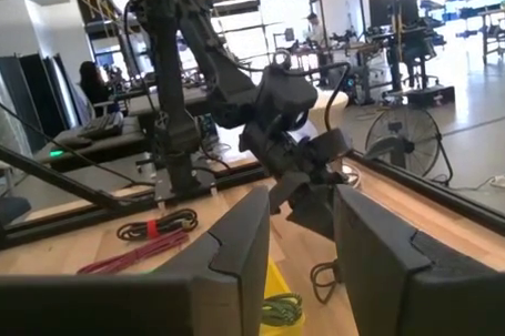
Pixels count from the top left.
Operator: Give the along-axis distance from the fingertip plane to the yellow basket seen at (x=274, y=284). Give it in inches. Digits only.
Robot: 7.6
Operator: In the wrist camera's image, what's the vertical gap between the yellow basket seen at (x=274, y=284) and the gripper's pointing direction? Give it in inches.
Robot: 8.3 down
